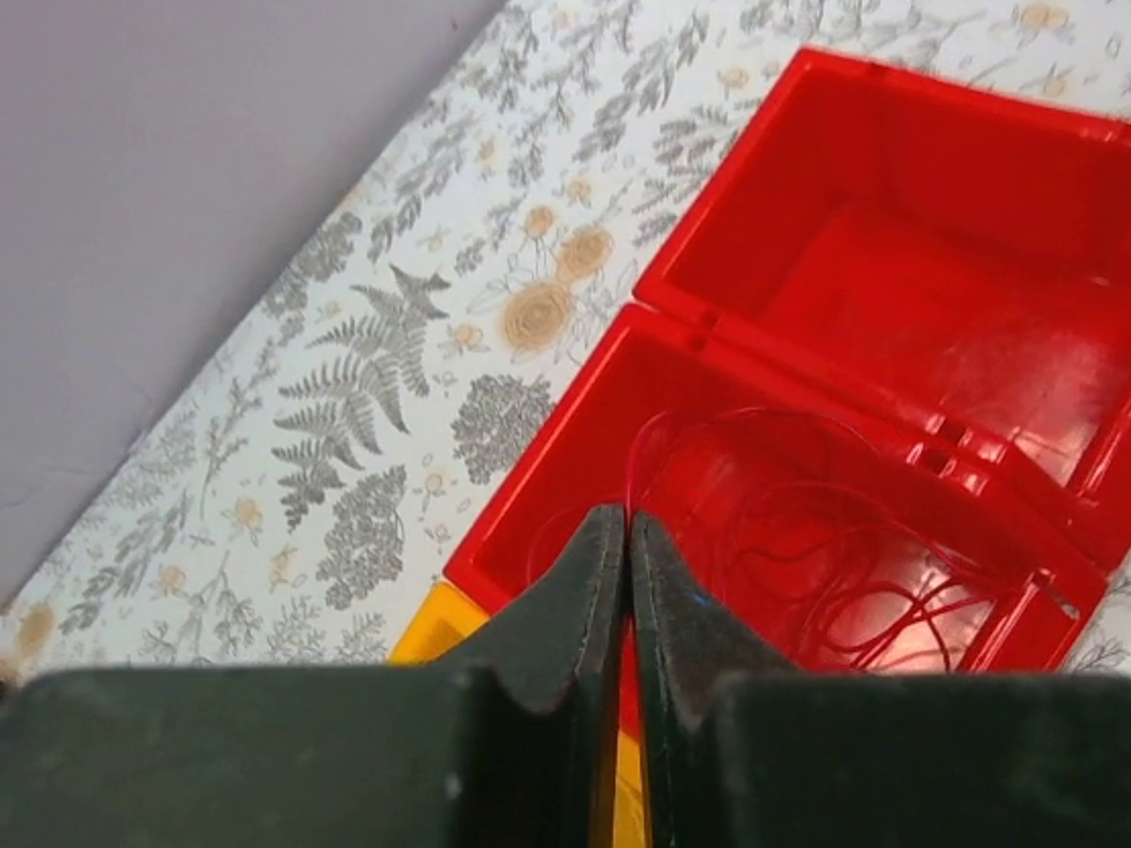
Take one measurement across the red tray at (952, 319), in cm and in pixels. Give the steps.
Physical size ≈ 18.2 cm
Edge pixels: (659, 252), (1117, 564)
Size in pixels = √((1117 − 659)² + (564 − 252)²) = 554 px
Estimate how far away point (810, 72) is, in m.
0.299
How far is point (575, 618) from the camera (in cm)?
9.2
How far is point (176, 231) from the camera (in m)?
0.437
